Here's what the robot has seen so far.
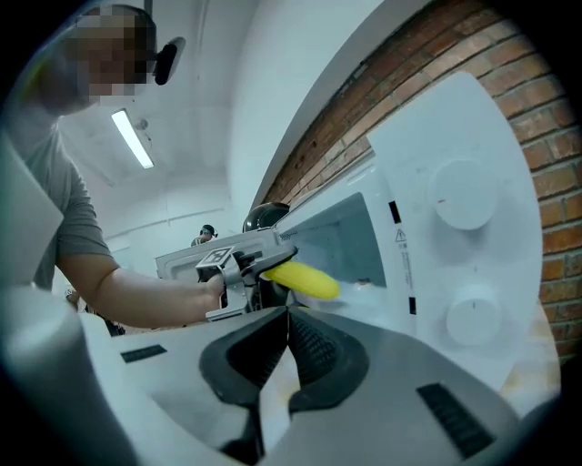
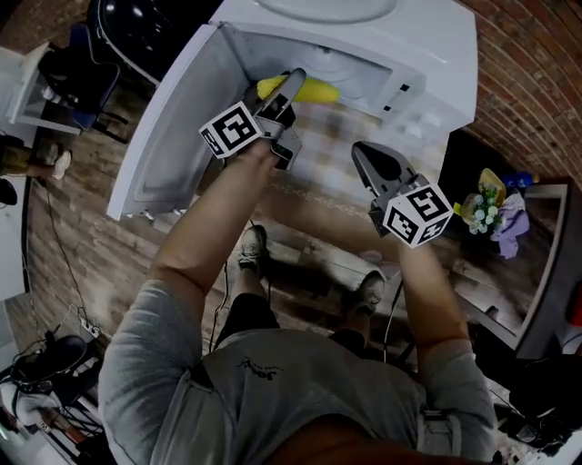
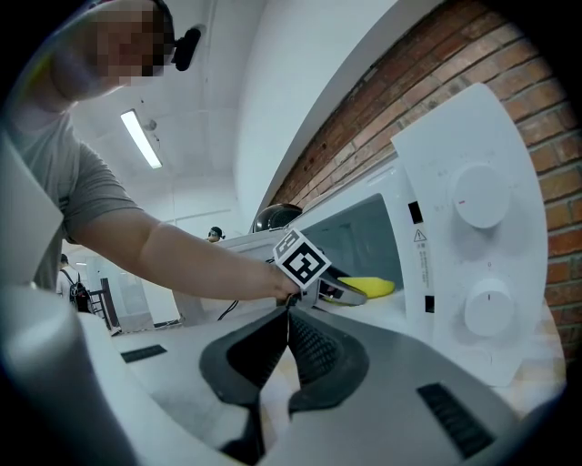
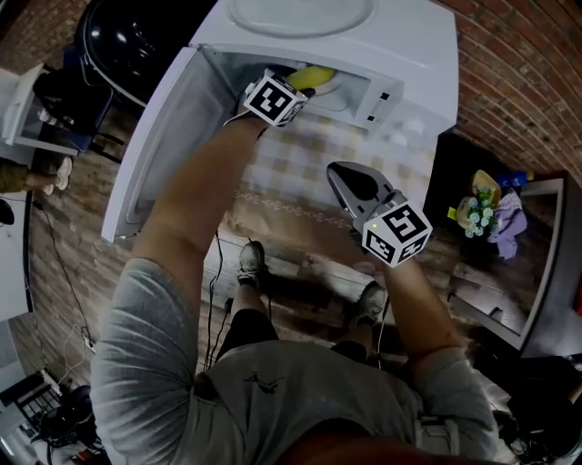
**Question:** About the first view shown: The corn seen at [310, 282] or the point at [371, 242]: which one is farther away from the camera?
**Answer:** the point at [371, 242]

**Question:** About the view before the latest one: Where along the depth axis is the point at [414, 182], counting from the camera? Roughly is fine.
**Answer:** 9 cm

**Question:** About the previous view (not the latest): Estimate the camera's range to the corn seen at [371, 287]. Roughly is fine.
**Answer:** 24 cm

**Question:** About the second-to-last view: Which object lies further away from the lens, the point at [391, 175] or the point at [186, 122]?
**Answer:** the point at [186, 122]

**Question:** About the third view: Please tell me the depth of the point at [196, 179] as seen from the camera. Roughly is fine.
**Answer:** 267 cm

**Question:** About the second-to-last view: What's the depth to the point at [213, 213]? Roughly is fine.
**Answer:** 267 cm

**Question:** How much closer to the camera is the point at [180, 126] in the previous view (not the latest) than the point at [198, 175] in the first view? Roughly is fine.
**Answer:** 120 cm

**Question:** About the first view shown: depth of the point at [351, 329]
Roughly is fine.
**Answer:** 7 cm

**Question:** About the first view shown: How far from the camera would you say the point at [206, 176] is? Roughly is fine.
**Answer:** 267 cm

